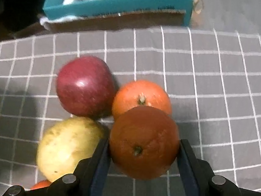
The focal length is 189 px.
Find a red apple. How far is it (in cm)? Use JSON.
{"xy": [86, 90], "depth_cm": 17.4}
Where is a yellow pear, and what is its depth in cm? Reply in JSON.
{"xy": [68, 147], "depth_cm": 15.7}
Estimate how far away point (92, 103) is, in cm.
18.0
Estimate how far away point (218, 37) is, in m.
0.257
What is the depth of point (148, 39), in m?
0.252
